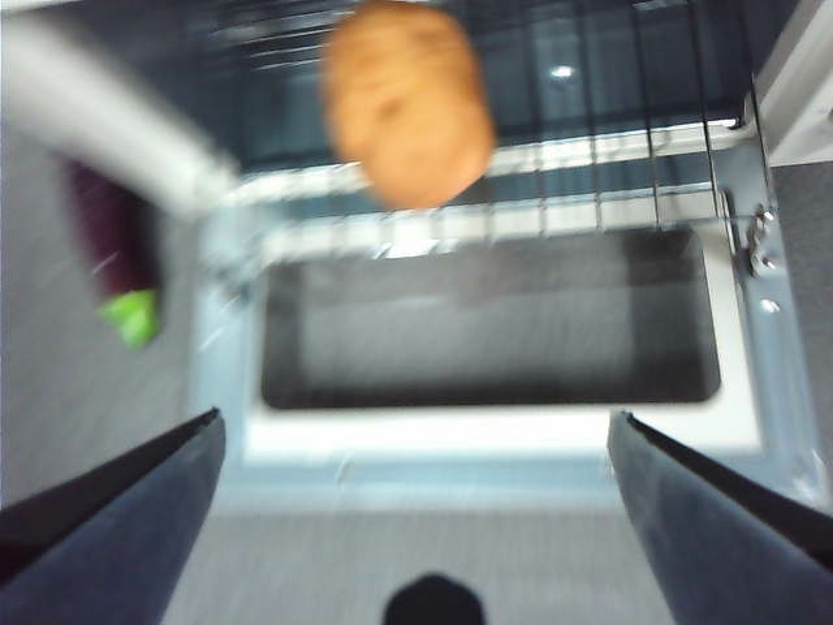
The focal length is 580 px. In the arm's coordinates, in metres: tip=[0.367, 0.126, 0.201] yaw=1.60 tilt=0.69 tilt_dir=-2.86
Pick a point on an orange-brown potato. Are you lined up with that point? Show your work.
Orange-brown potato: pixel (408, 102)
Where the gripper would land if lowered vertically: (493, 461)
Offset right in the image ≈ -0.016 m
Offset up in the image ≈ 0.117 m
Image right, in the arm's axes = (cos(yaw), sin(yaw)) = (cos(1.60), sin(1.60)) = (-0.029, 1.000)
Image up, in the arm's axes = (-sin(yaw), cos(yaw)) = (-1.000, -0.029)
Move = offset right × image right + offset up × image up = -0.016 × (-0.029, 1.000) + 0.117 × (-1.000, -0.029) = (-0.117, -0.019) m
Goal = tip + move = (0.367, 0.126) + (-0.117, -0.019) = (0.250, 0.107) m
Length of the move = √((-0.117)² + (-0.019)²) = 0.119 m
Lined up (within 0.02 m)? 0.119 ≥ 0.02, so no
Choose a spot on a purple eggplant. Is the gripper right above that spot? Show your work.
Purple eggplant: pixel (109, 248)
Where the gripper would land if lowered vertically: (493, 461)
Offset right in the image ≈ -0.213 m
Offset up in the image ≈ 0.116 m
Image right, in the arm's axes = (cos(yaw), sin(yaw)) = (cos(1.60), sin(1.60)) = (-0.029, 1.000)
Image up, in the arm's axes = (-sin(yaw), cos(yaw)) = (-1.000, -0.029)
Move = offset right × image right + offset up × image up = -0.213 × (-0.029, 1.000) + 0.116 × (-1.000, -0.029) = (-0.110, -0.216) m
Goal = tip + move = (0.367, 0.126) + (-0.110, -0.216) = (0.257, -0.090) m
Length of the move = √((-0.110)² + (-0.216)²) = 0.242 m
Lined up (within 0.02 m)? 0.242 ≥ 0.02, so no
